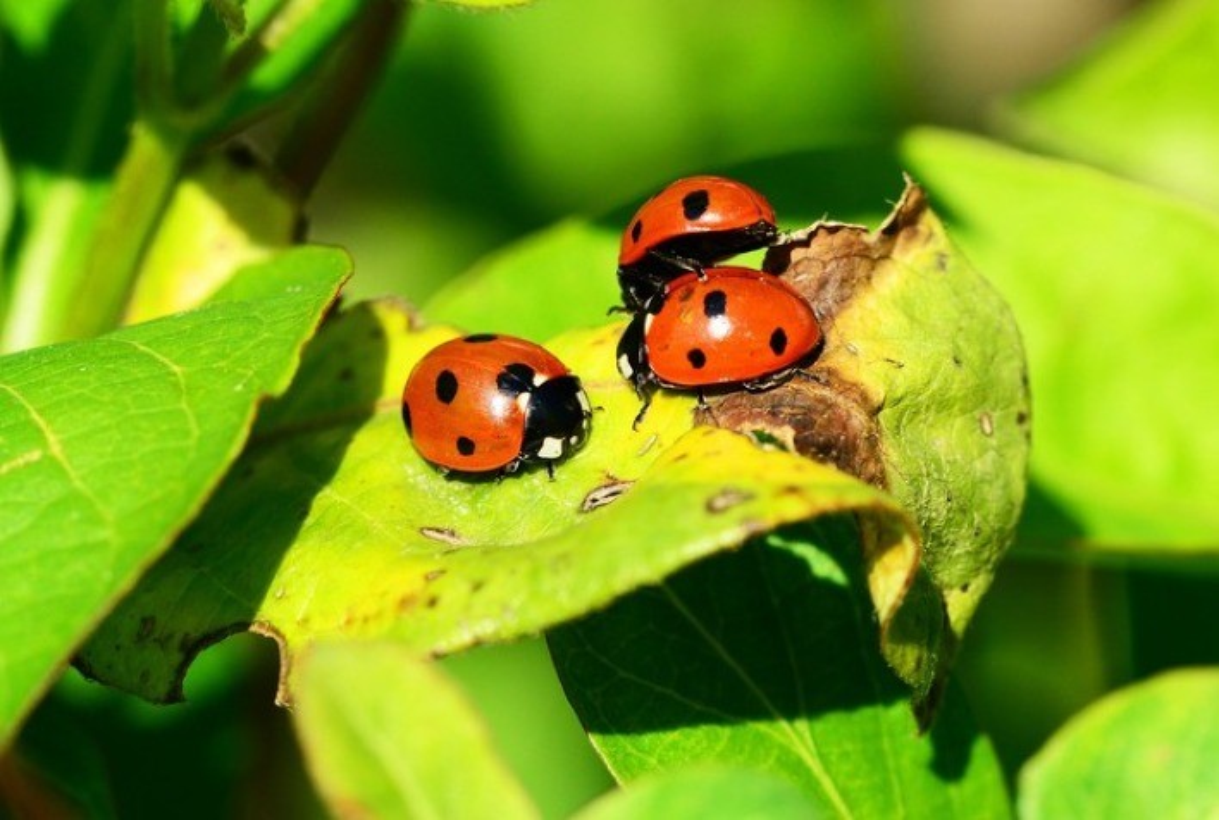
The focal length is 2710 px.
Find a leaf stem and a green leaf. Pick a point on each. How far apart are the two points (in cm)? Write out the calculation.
Leaf stem: at (124, 228), depth ≈ 10.6 cm
Green leaf: at (448, 538), depth ≈ 9.3 cm
Difference in the image plane ≈ 1.8 cm
Depth difference = 10.6 − 9.3 = 1.3 cm
Distance = √(difference in the image plane² + depth difference²) = √(1.8² + 1.3²) = 2.2 cm
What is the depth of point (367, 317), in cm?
10.6
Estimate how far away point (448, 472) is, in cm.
9.8
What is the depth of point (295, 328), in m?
0.090
